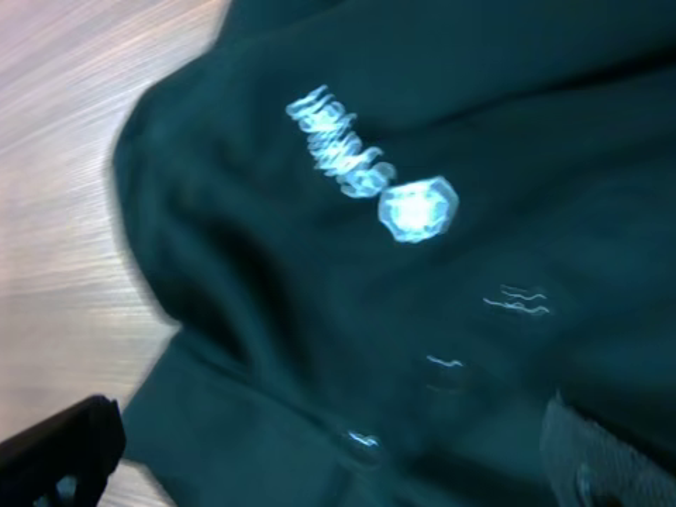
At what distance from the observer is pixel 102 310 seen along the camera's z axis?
0.273 metres

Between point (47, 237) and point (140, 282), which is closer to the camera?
point (140, 282)

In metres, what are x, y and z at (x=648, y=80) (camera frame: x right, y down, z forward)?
(0.099, -0.055, 0.146)

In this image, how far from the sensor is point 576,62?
0.506ft

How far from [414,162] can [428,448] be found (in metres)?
0.111

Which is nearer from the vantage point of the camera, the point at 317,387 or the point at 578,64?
the point at 578,64

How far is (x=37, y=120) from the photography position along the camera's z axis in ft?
1.013

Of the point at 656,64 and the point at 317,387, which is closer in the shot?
the point at 656,64

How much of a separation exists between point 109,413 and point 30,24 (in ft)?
1.116

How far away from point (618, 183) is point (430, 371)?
9.3 cm

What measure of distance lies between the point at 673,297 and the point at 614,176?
0.138 ft

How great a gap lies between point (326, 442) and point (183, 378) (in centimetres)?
8.5

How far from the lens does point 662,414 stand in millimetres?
143

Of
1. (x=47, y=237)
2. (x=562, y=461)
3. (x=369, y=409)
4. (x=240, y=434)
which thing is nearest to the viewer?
(x=562, y=461)

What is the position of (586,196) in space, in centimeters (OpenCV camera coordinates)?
(8.3, -1.9, 15.3)

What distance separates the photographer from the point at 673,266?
142 millimetres

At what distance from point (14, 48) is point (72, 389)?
0.808 feet

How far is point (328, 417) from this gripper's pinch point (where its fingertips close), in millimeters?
106

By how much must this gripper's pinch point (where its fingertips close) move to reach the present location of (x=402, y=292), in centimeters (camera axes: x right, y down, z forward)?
(2.7, -1.9, 8.8)

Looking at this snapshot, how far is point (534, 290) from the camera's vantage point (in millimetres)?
160

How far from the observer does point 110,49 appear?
0.273m

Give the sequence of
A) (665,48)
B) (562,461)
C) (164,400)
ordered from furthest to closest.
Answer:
(164,400)
(665,48)
(562,461)

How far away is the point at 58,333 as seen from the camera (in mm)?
293

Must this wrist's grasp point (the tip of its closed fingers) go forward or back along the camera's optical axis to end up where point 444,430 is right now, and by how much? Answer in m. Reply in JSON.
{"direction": "forward", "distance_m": 0.080}

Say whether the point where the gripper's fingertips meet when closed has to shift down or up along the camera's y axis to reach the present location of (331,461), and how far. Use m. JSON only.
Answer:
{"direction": "down", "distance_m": 0.054}

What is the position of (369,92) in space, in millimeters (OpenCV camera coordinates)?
(12, -64, 180)

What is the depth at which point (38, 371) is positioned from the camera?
0.994ft
